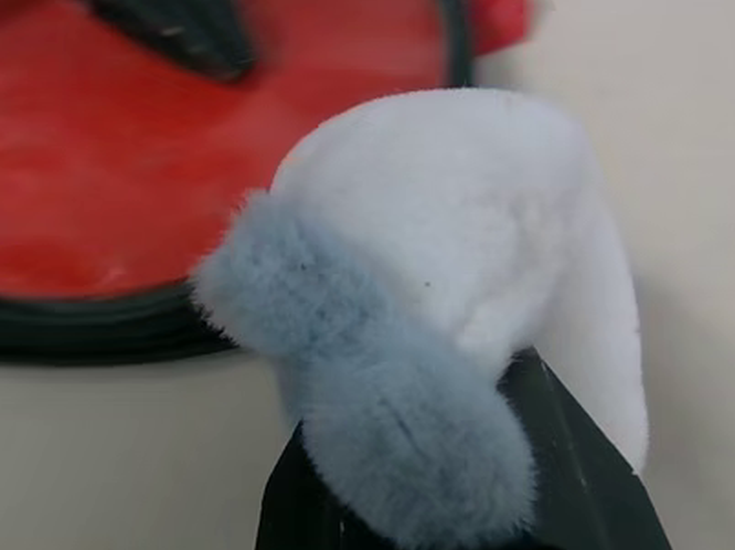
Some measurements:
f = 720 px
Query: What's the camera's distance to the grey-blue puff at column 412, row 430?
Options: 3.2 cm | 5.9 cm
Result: 5.9 cm
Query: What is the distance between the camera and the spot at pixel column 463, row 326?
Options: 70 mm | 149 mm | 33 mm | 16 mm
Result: 70 mm
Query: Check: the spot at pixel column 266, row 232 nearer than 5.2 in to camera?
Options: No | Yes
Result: Yes
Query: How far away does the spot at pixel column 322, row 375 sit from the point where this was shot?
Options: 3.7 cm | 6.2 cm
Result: 6.2 cm
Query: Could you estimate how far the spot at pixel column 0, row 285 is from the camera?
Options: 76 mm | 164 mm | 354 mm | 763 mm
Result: 164 mm
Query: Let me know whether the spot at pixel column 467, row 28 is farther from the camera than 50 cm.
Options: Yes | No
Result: No
